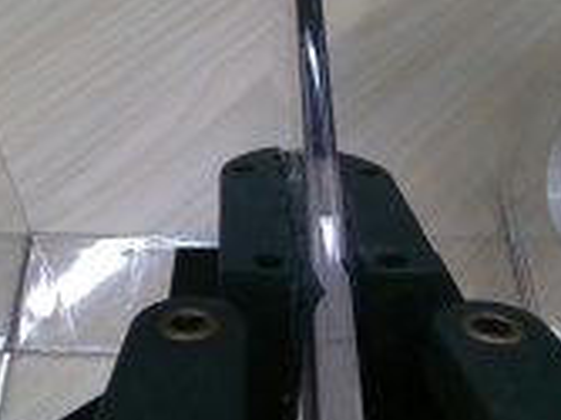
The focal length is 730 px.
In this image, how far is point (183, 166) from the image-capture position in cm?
25.7

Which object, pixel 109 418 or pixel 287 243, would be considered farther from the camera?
pixel 287 243

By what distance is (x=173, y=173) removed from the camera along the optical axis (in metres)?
0.256

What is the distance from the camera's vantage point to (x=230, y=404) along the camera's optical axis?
6.3cm

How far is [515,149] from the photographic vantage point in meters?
0.269

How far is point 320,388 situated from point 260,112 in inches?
8.29

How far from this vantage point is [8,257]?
0.232 m

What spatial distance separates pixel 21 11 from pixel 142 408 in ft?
0.908

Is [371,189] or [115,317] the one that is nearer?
[371,189]

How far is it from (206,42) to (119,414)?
0.248 meters

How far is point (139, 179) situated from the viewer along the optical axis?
0.253 metres

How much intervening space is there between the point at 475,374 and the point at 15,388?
175 mm

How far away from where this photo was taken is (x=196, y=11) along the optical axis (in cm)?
30.4

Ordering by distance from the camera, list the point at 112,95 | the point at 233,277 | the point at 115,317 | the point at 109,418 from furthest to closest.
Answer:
the point at 112,95
the point at 115,317
the point at 233,277
the point at 109,418

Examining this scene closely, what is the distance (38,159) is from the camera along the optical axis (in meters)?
0.257

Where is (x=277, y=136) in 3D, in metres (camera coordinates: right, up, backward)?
(-0.002, 0.027, -0.267)

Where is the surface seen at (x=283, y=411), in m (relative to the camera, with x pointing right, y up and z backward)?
(0.000, -0.022, -0.081)

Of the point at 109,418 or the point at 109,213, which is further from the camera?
the point at 109,213

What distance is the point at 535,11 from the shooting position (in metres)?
0.312

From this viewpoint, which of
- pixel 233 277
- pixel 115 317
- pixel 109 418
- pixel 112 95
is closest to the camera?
pixel 109 418

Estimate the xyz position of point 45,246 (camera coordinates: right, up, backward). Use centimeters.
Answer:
(-7.8, -1.2, -23.7)

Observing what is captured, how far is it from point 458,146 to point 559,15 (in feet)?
0.297

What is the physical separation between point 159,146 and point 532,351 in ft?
0.675
